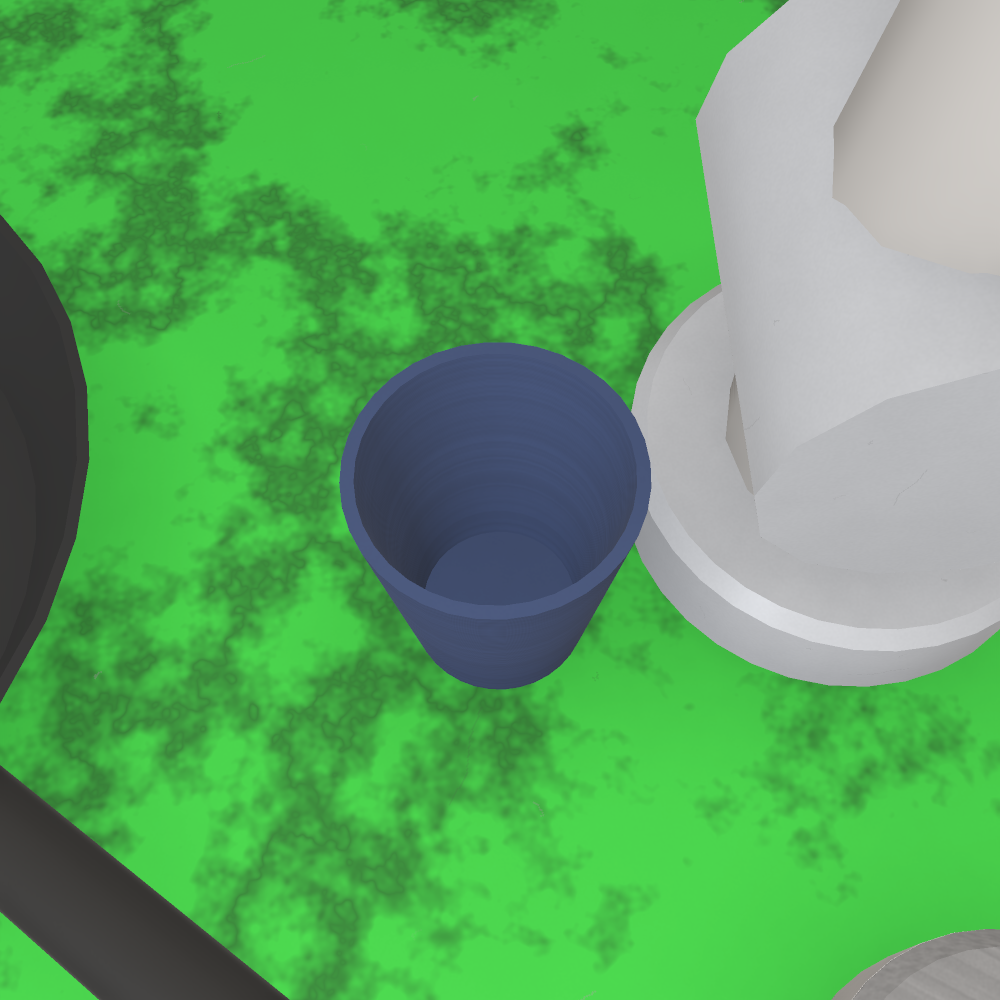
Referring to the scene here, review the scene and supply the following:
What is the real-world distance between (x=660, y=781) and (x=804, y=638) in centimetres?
5.2

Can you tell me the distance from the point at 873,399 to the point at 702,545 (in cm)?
9.7

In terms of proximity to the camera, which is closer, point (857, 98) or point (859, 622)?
point (857, 98)

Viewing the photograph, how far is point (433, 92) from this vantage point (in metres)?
0.41

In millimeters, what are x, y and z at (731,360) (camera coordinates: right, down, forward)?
(60, -36, 321)

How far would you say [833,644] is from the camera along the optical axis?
11.44 inches

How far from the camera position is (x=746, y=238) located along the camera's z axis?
24.4cm

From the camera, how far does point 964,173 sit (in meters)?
0.19

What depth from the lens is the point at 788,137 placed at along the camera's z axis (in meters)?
0.24

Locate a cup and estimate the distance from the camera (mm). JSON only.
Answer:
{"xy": [496, 504], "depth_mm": 323}

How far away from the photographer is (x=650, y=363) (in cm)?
32.4

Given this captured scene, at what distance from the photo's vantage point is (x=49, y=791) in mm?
309

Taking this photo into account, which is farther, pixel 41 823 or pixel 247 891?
pixel 247 891

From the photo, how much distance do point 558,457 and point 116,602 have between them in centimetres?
12.7

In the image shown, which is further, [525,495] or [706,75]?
[706,75]

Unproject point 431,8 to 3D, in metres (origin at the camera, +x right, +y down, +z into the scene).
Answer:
(-0.024, -0.170, 0.427)

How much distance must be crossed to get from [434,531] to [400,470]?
3.5 cm

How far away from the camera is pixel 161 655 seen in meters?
0.32
